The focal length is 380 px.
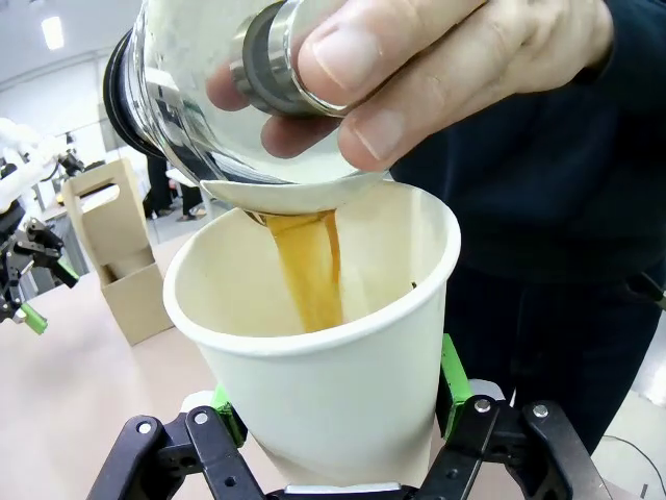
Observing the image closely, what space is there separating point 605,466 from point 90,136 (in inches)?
275.85

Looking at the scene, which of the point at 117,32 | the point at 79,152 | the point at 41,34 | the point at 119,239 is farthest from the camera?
the point at 79,152

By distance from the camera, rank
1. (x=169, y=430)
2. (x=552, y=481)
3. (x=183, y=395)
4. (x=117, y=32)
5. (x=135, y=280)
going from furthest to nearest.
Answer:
(x=117, y=32) → (x=135, y=280) → (x=183, y=395) → (x=169, y=430) → (x=552, y=481)

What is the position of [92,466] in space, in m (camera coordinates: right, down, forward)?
(-0.226, 0.194, 0.266)

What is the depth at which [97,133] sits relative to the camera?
16.962 feet

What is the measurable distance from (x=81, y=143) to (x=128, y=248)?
6224mm

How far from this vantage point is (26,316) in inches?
12.34

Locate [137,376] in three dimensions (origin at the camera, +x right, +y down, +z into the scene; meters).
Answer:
(-0.227, 0.136, 0.386)

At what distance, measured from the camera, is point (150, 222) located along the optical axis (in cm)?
421.5

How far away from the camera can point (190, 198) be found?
13.139 feet

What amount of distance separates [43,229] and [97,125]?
20.623 ft

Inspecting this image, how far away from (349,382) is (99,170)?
50.7 cm

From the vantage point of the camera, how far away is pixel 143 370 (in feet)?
1.298

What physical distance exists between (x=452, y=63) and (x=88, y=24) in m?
5.291

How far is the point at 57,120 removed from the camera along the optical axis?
4.667 m

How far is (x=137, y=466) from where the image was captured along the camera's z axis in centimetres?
7.6

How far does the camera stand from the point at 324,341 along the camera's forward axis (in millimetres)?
71

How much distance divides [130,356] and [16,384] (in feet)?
0.672

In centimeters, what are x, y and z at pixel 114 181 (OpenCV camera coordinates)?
(-30.3, -10.7, 46.0)

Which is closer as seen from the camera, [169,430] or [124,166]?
[169,430]

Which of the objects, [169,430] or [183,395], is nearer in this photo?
[169,430]

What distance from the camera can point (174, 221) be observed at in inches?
159.44

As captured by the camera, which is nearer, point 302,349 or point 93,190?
point 302,349
